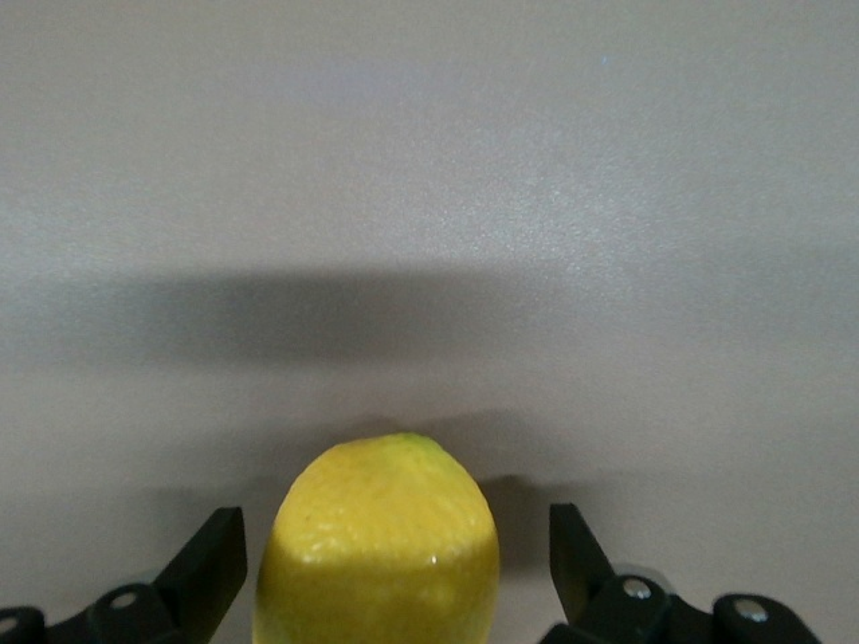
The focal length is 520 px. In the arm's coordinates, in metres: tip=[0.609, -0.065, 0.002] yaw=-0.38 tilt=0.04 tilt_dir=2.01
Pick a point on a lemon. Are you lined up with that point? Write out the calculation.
Lemon: at (379, 544)
Where the gripper would land: (398, 513)
Gap right in the picture: about -0.001 m
Gap up in the picture: about 0.015 m, after correcting for the viewing angle (in raw pixels, the point is below the landing spot)
Picture right, in the arm's axes = (cos(yaw), sin(yaw)) = (cos(-0.38), sin(-0.38)) = (0.929, -0.371)
Picture up, in the arm's axes = (-sin(yaw), cos(yaw)) = (0.371, 0.929)
Move = gap right * picture right + gap up * picture up = -0.001 * (0.929, -0.371) + 0.015 * (0.371, 0.929) = (0.005, 0.014) m
New position = tip + move = (0.609, -0.065) + (0.005, 0.014) = (0.614, -0.051) m
Length of the move = sqrt(0.005^2 + 0.014^2) = 0.015 m
Lined up (within 0.02 m)? 0.015 < 0.02, so yes
